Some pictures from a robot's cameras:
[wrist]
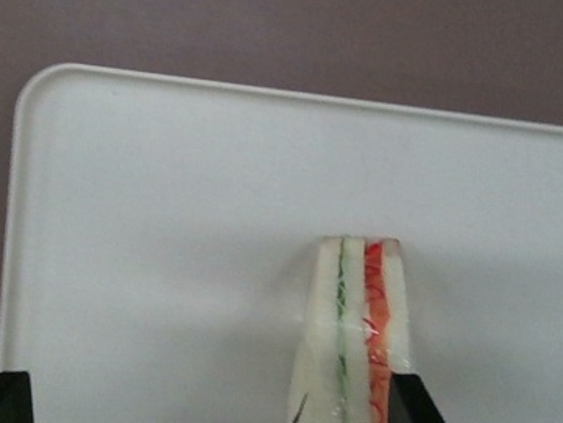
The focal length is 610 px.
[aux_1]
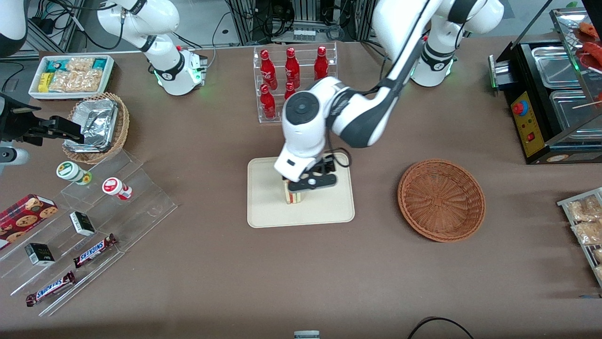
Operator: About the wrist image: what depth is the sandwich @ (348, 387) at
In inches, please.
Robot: 12.4
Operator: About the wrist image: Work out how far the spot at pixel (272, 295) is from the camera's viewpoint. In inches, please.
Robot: 14.8
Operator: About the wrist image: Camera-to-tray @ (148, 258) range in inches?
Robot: 14.6
